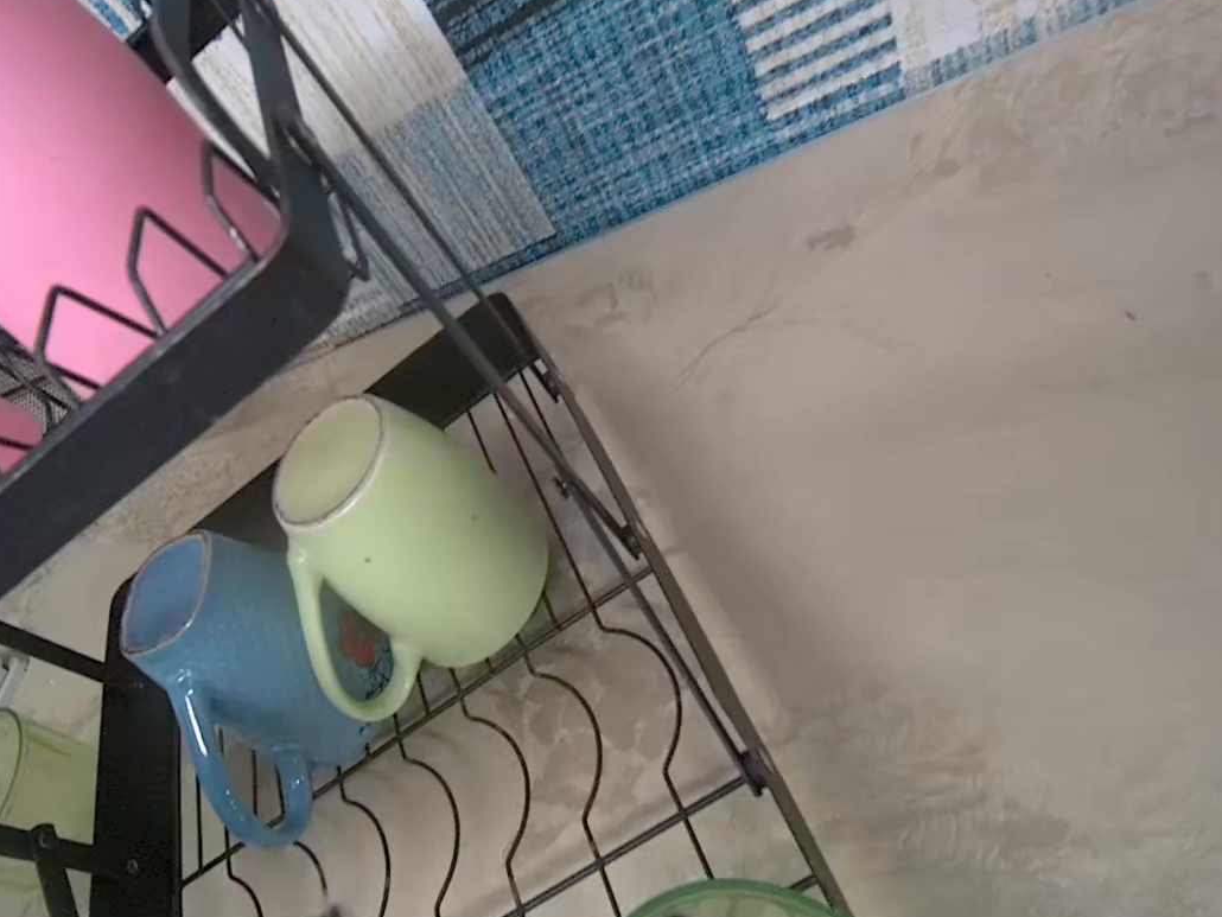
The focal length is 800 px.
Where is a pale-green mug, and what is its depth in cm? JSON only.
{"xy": [401, 519], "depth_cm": 30.3}
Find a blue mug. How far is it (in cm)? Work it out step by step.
Pixel: (211, 623)
Endpoints: (168, 544), (311, 795)
Size in pixels = √((311 - 168)² + (795 - 544)²) = 289 px
Physical size ≈ 12.1 cm
Depth = focal length · physical size / size in pixels = 800 · 12.1 / 289 = 33.5 cm
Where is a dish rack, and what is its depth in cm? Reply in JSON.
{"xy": [566, 781], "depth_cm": 32.9}
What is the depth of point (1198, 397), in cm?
28.3
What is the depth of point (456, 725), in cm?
36.9
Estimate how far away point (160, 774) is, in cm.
42.2
